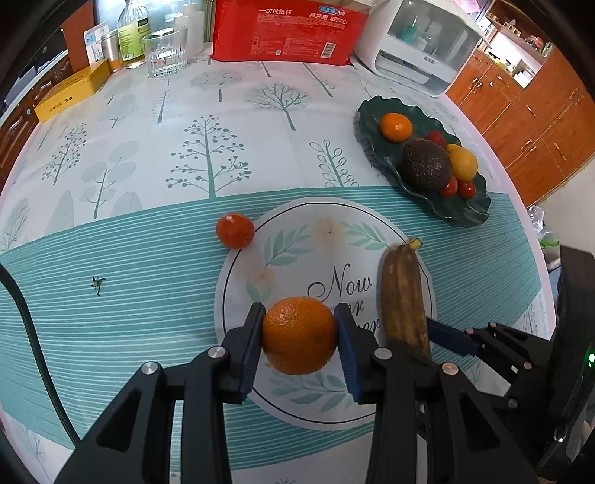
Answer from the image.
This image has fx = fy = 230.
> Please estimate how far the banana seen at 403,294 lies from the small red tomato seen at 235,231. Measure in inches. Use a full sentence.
The distance from the banana seen at 403,294 to the small red tomato seen at 235,231 is 5.2 in.
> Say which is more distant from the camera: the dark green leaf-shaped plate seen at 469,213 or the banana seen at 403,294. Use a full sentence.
Between the dark green leaf-shaped plate seen at 469,213 and the banana seen at 403,294, the one lying at greater depth is the dark green leaf-shaped plate.
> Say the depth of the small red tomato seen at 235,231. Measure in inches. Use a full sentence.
The small red tomato seen at 235,231 is at a depth of 6.3 in.
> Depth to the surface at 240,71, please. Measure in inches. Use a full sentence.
In this image, the depth of the surface at 240,71 is roughly 11.3 in.
